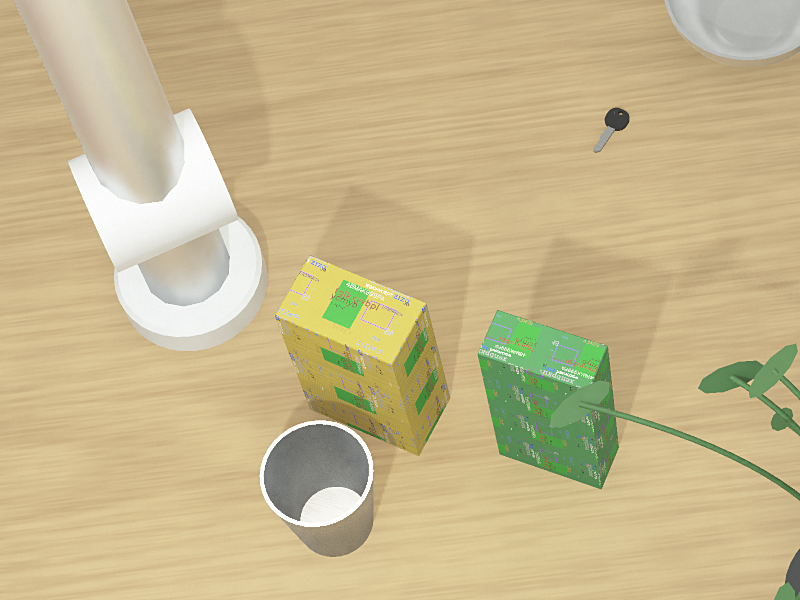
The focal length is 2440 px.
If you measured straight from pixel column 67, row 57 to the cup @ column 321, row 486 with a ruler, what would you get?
0.43 m.
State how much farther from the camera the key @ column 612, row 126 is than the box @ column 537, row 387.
0.27 m.
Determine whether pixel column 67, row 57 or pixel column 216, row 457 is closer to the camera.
Pixel column 67, row 57.
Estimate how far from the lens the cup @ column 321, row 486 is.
1.92 m.
